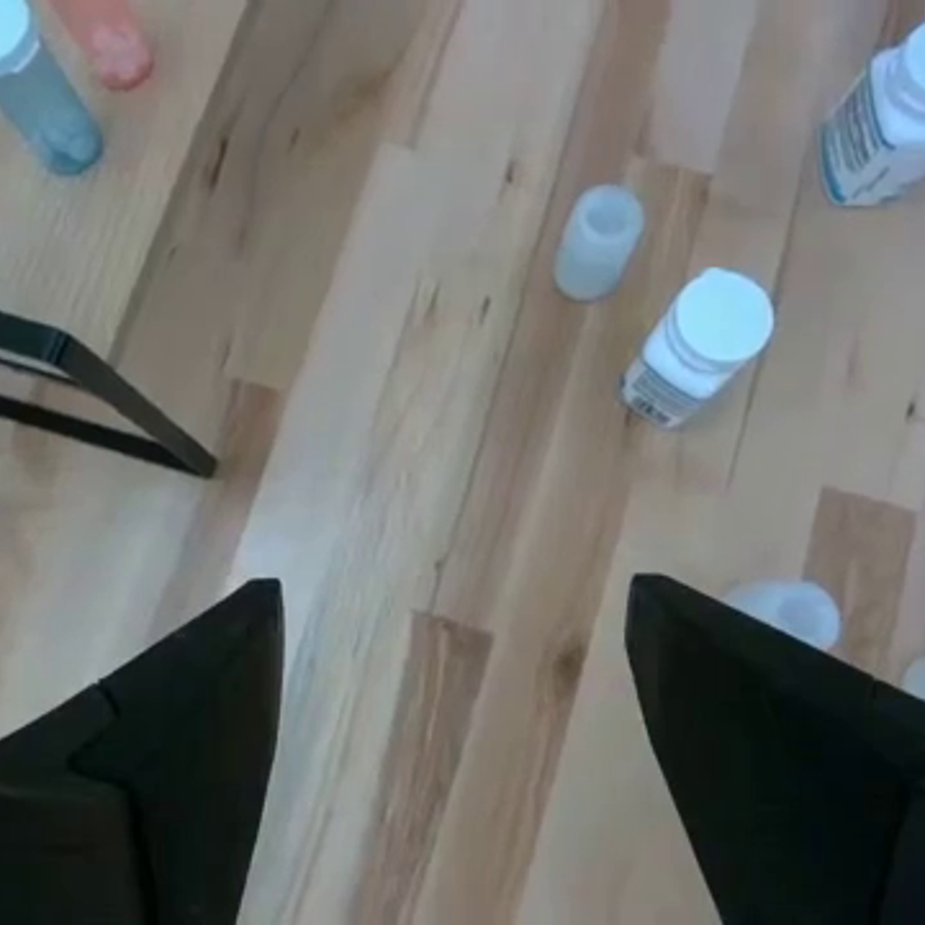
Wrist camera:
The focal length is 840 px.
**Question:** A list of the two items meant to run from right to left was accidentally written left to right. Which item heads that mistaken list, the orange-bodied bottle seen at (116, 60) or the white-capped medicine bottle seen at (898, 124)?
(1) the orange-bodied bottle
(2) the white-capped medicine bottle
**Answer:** 1

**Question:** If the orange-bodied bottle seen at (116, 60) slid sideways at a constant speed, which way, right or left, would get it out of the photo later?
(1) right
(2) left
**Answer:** 1

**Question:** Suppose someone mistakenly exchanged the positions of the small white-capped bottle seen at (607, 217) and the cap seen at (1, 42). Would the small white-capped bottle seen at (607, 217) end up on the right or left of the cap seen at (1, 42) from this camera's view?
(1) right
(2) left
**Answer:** 2

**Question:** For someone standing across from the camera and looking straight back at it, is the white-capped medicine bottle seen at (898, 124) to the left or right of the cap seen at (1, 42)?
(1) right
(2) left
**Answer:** 2

